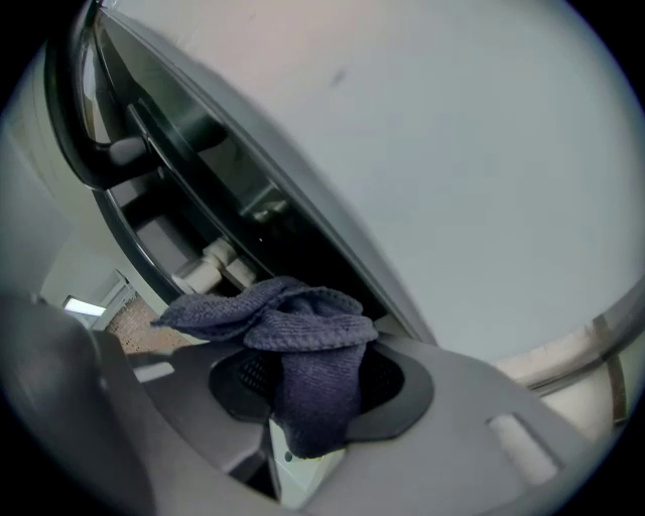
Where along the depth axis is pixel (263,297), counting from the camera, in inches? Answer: That's 3.3 in.
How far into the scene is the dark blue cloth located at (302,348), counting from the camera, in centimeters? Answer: It's roughly 6.7 cm from the lens.
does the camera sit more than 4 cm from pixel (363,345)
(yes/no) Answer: yes
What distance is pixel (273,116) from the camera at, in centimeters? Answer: 4.8 cm or so.
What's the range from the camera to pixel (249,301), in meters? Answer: Looks like 0.079 m.
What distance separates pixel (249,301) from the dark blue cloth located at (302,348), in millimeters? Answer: Around 39 mm.
